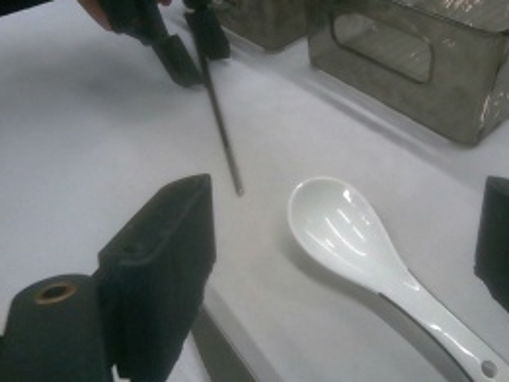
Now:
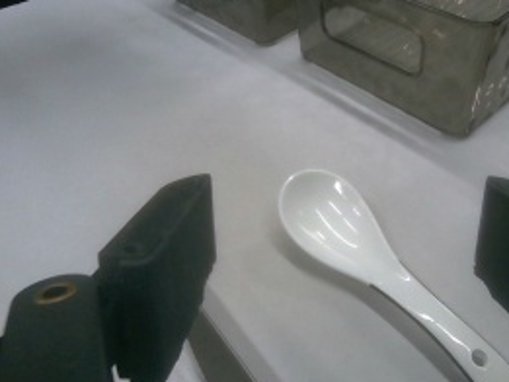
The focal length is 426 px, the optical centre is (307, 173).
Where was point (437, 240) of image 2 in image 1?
[446, 249]
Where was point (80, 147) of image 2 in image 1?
[90, 151]
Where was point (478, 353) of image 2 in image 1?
[488, 365]
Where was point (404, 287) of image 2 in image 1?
[413, 296]
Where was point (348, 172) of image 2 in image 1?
[356, 180]
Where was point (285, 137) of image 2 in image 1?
[293, 144]
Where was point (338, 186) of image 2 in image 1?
[347, 194]
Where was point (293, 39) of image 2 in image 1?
[302, 46]
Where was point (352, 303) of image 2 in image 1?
[360, 311]
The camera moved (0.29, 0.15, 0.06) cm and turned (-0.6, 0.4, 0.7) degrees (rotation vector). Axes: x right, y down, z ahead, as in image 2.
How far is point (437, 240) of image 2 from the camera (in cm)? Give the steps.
Same point in image 1: (446, 249)
Lens distortion: small
With the camera's turn undone = (446, 249) rotated by (0.6, -0.4, -0.7) degrees = (443, 243)
Shift in x = 443 - 437 = 6 px, too small to triangulate
Estimated depth ~ 21.2 cm
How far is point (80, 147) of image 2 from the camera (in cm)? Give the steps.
Same point in image 1: (90, 151)
Lens distortion: small
With the camera's turn undone = (90, 151) rotated by (0.6, -0.4, -0.7) degrees = (86, 149)
Shift in x = 86 - 80 = 6 px, too small to triangulate
Estimated depth ~ 28.4 cm
